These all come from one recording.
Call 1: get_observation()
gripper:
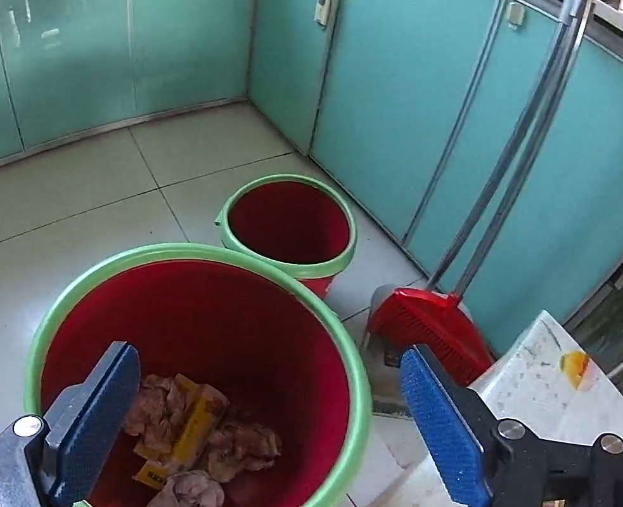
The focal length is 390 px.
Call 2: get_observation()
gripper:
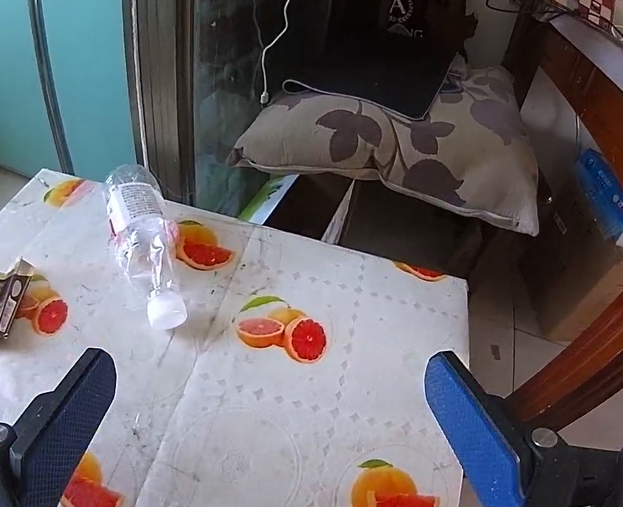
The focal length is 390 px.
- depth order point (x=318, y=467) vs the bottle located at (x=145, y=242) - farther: The bottle located at (x=145, y=242)
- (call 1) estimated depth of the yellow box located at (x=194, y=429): 40.3 cm
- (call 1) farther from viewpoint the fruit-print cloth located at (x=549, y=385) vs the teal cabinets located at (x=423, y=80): The teal cabinets
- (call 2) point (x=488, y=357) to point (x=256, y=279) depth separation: 53.2 cm
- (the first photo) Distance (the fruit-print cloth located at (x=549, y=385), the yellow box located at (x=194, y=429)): 38.5 cm
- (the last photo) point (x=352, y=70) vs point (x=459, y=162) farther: Point (x=352, y=70)
